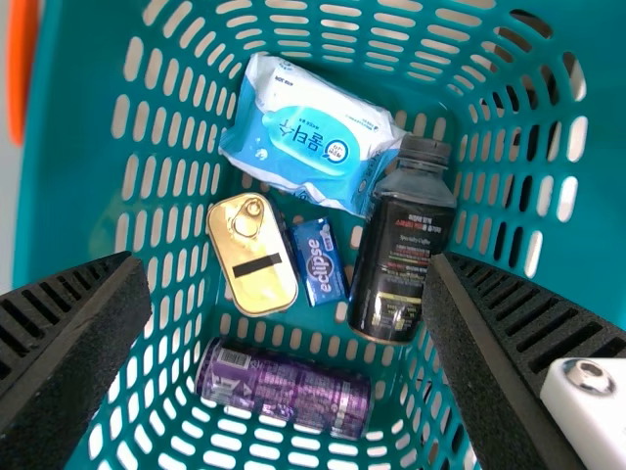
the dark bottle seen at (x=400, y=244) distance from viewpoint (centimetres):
28.7
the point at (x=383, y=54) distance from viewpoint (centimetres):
28.4
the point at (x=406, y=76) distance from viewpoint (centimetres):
31.1
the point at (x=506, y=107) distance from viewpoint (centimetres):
25.3
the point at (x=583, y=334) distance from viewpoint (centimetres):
7.8
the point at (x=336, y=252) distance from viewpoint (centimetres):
33.7
